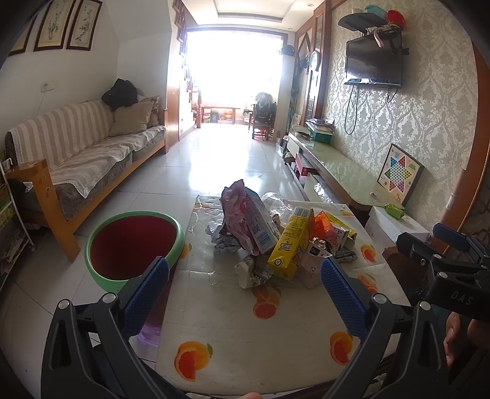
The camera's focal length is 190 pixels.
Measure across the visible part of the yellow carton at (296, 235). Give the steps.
Actual size: about 14.1 cm
Edge pixels: (277, 276), (311, 207)
Size in the image = sqrt((311 - 277)^2 + (276 - 207)^2) = 77 px
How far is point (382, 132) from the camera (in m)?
0.991
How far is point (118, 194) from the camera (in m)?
1.348
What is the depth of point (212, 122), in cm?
453.4
